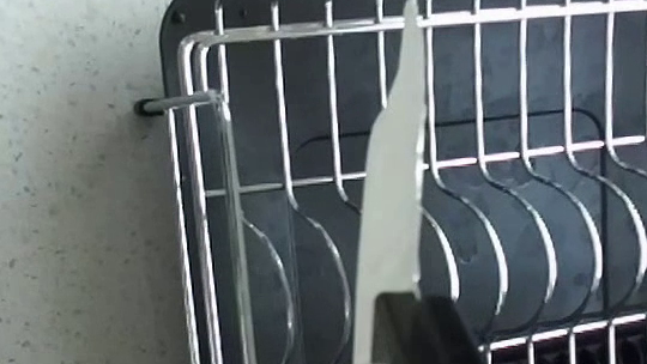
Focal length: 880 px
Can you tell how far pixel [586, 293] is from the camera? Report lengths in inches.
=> 19.7 in
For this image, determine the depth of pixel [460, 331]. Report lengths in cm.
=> 15.4 cm
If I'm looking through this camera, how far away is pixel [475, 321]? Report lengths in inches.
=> 18.8 in
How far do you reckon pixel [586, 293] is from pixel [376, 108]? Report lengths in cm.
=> 16.1 cm
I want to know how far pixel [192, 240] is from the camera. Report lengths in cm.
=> 41.5 cm
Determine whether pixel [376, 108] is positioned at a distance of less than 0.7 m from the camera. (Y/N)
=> Y
